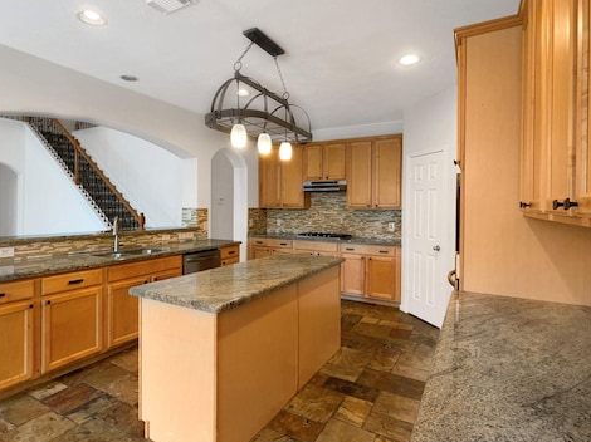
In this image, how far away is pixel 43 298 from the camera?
2.43 metres

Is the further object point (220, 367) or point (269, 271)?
point (269, 271)

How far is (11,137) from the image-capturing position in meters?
6.40

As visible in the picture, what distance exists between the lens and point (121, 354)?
10.2ft

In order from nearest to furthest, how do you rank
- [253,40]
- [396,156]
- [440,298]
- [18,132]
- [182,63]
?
[253,40] → [182,63] → [440,298] → [396,156] → [18,132]

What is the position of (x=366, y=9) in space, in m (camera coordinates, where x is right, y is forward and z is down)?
(0.44, 2.18, -1.33)

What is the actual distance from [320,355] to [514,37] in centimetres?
254

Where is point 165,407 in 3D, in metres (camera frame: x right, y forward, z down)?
(-0.75, 1.89, 1.06)

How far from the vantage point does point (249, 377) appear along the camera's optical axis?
6.51ft

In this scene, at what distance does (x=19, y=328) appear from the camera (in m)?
2.29

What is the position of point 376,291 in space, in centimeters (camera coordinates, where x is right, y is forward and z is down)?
(111, 487, 99)

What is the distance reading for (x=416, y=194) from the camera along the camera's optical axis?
14.1ft

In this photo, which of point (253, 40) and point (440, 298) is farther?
point (440, 298)

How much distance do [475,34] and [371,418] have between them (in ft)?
7.82

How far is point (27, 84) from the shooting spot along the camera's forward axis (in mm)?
2687

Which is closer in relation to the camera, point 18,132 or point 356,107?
point 356,107

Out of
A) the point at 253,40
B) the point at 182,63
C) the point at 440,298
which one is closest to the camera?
the point at 253,40

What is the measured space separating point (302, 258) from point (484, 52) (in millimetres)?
1972

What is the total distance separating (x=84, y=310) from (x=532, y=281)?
10.3 feet

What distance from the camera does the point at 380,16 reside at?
2.28m

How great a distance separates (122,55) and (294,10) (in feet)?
5.16

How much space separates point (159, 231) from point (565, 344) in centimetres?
385

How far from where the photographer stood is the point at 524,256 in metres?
1.86
